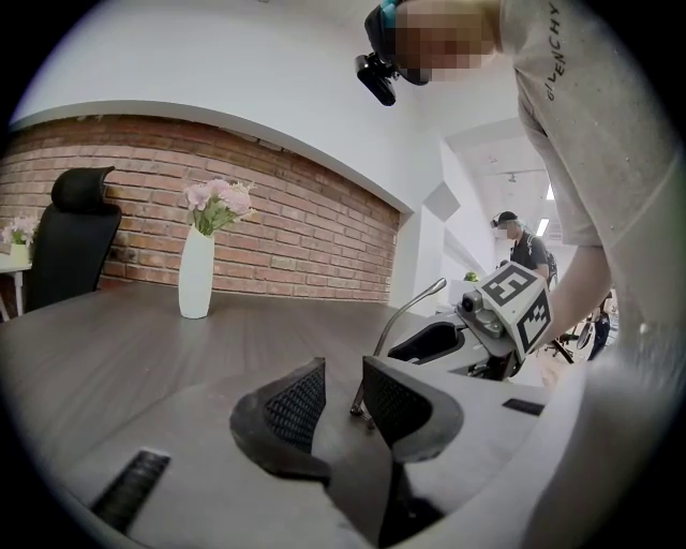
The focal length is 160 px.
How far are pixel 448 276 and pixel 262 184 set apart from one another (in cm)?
220.6

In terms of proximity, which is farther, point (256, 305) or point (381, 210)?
point (381, 210)

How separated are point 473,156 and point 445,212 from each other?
2004 millimetres

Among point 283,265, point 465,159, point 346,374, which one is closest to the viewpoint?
point 346,374

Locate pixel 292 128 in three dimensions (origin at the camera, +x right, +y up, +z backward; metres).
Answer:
(-0.224, 0.634, -0.538)

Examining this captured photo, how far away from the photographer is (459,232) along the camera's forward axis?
160.9 cm

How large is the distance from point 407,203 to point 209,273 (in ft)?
3.839

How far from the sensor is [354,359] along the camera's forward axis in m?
0.261

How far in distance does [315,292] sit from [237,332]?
0.564 m

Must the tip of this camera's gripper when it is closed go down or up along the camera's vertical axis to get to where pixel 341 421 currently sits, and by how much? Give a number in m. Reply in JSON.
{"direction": "down", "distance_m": 0.094}

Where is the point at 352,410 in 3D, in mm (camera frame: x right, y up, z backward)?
(9, -146, -144)

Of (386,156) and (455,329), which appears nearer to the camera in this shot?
(455,329)

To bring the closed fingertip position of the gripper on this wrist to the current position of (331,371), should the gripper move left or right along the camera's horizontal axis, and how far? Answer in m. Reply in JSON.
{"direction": "left", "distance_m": 0.026}

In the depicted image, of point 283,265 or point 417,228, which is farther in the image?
point 417,228

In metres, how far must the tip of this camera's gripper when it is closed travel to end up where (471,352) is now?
0.133

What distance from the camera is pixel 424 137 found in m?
1.012

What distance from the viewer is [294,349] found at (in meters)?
0.266

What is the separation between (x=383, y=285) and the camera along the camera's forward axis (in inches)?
45.22

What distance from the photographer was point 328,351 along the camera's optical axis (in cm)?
28.1

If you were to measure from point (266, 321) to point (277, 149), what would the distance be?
78.3cm

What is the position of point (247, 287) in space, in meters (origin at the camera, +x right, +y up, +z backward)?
(-0.417, -0.057, -0.634)

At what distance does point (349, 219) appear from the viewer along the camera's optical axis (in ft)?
3.047

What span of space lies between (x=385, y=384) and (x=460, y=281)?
1762mm

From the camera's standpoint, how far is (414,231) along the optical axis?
108.5 cm

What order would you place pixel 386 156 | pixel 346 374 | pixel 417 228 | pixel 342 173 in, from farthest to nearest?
1. pixel 417 228
2. pixel 386 156
3. pixel 342 173
4. pixel 346 374

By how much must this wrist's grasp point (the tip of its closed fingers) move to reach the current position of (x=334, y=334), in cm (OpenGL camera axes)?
(-3.0, -8.9, -26.3)

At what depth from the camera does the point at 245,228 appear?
2.013 feet
